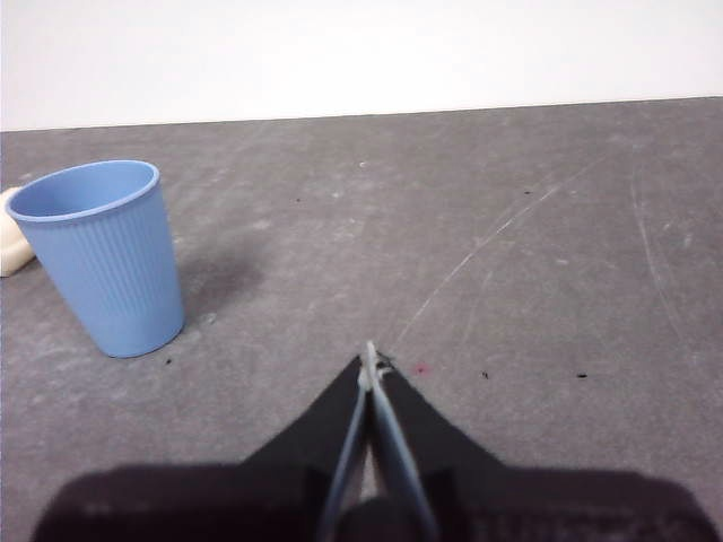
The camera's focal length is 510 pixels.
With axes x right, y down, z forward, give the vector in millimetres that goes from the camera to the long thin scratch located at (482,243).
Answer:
(91, -21, 414)
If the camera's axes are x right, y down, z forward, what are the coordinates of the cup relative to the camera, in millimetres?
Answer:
(-132, -24, 242)
